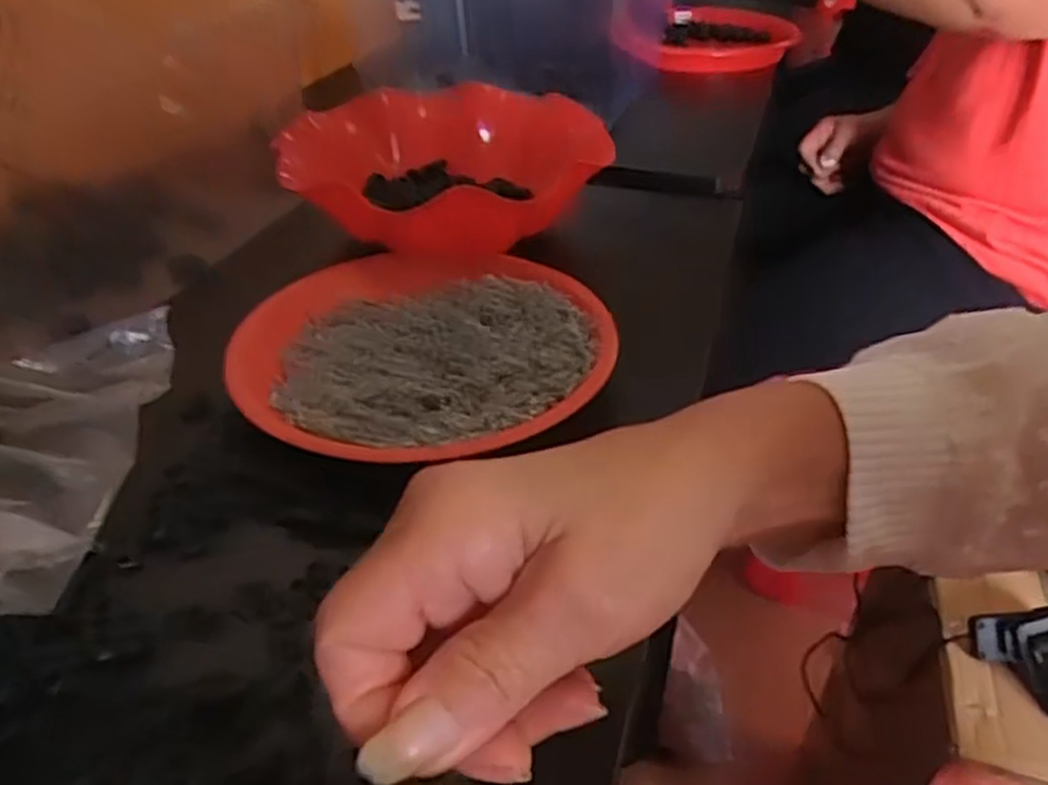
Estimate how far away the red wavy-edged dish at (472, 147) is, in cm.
56.8
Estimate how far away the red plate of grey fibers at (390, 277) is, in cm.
42.0
